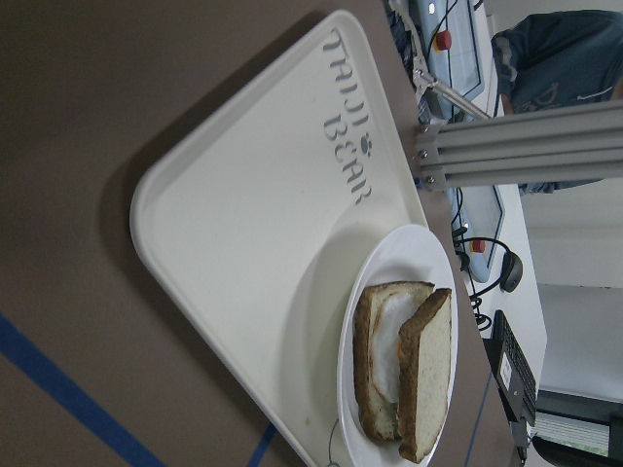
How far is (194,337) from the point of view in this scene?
25.6 centimetres

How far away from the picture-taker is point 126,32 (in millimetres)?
222

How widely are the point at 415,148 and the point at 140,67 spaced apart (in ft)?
1.028

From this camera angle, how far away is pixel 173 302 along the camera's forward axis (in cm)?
24.0

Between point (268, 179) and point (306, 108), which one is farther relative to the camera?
point (306, 108)

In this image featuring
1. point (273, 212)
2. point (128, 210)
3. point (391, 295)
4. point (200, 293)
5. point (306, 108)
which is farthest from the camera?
point (391, 295)

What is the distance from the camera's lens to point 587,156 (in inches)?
15.52

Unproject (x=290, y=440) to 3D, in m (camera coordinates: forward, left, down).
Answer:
(0.308, 0.015, 0.139)

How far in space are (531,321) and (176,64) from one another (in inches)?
53.64

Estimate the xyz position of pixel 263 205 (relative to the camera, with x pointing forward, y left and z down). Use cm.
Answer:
(29.9, 3.2, -2.0)

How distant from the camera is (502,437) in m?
0.765

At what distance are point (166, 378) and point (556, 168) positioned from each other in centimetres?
37.7

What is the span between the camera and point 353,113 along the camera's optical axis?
385 millimetres

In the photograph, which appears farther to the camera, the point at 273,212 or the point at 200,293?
the point at 273,212

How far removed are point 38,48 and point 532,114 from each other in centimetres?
39.2

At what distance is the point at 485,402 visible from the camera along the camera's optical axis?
2.258 feet

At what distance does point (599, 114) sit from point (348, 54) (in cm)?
21.7

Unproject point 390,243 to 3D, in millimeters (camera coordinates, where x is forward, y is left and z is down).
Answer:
(381, -66, 6)

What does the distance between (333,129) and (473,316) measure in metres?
0.403

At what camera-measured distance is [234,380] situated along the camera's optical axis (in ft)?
0.920

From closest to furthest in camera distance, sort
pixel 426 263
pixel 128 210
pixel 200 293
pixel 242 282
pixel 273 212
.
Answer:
1. pixel 128 210
2. pixel 200 293
3. pixel 242 282
4. pixel 273 212
5. pixel 426 263

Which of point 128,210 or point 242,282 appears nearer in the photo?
point 128,210

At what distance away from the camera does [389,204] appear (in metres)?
0.437
